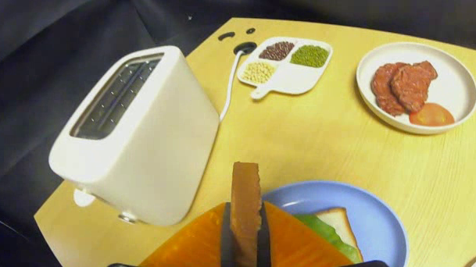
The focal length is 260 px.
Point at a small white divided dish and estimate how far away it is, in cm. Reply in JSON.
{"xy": [288, 78], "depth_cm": 43.0}
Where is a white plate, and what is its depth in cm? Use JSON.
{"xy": [449, 81], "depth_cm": 32.7}
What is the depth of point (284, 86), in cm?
41.8
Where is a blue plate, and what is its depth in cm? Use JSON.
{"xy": [378, 219], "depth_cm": 21.8}
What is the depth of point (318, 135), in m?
0.339
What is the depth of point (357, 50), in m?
0.456
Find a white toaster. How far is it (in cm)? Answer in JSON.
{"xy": [140, 133], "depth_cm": 22.8}
